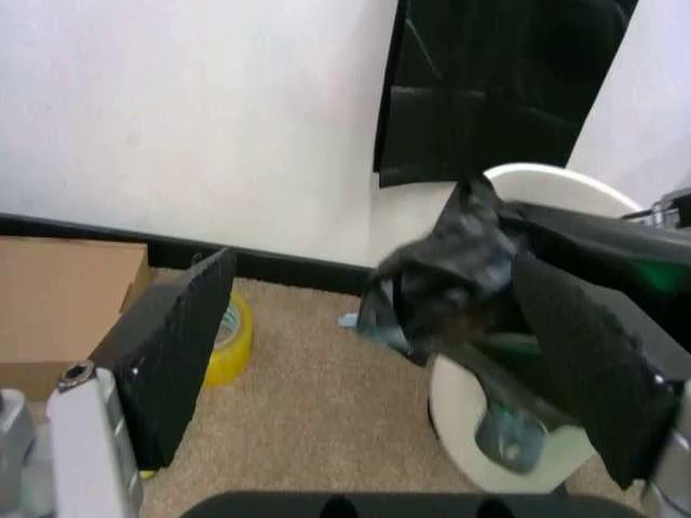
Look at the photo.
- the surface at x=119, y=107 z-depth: 0.522m
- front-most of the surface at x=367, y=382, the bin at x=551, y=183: the bin at x=551, y=183
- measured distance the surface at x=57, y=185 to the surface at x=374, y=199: 0.531m
